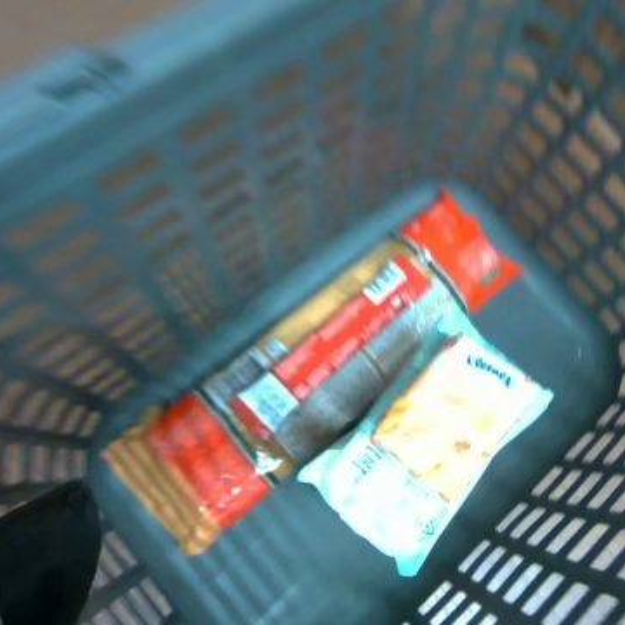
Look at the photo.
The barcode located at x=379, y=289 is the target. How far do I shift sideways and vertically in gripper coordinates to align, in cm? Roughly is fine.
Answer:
1 cm left / 9 cm down
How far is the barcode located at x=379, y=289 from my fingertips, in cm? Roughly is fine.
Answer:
30 cm
